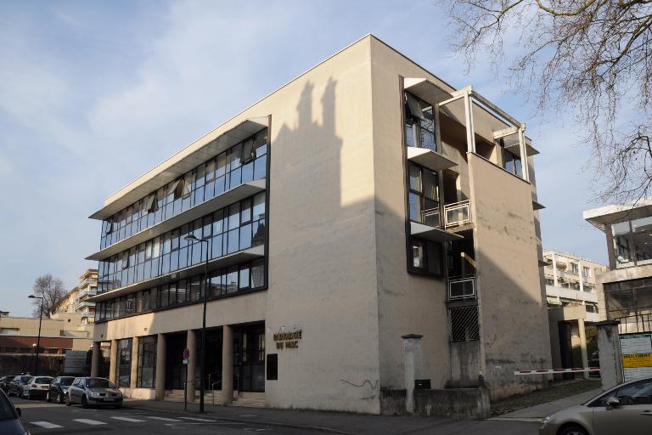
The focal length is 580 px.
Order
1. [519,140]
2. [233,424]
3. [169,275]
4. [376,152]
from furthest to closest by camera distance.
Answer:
1. [169,275]
2. [519,140]
3. [376,152]
4. [233,424]

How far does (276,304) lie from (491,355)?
349 inches

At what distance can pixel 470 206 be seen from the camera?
74.8 ft

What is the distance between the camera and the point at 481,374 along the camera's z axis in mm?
20891

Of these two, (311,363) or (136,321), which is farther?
(136,321)

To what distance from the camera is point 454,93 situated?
24656 millimetres

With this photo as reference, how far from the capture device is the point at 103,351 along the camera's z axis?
144 feet

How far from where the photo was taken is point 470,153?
22.9m

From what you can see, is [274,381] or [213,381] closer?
[274,381]

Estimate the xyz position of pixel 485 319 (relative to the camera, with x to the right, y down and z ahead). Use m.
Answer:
(5.90, 3.76, 21.56)

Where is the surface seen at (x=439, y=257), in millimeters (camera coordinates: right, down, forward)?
(4608, 1605, 23672)

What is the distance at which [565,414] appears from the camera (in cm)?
988

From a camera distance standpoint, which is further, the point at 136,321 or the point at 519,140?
the point at 136,321

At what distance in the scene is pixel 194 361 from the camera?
30250 mm

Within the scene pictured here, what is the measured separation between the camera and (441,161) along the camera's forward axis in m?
23.8

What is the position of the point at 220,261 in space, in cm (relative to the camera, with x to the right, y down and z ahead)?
(-504, 208, 2775)

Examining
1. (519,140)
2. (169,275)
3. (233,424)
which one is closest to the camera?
(233,424)

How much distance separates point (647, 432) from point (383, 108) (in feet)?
51.3

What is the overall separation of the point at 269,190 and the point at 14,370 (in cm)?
6751

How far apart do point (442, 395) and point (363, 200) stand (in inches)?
296

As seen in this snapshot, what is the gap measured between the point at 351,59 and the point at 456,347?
1210 centimetres

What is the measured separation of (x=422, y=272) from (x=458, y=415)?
655 cm

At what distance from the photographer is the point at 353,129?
22375 mm
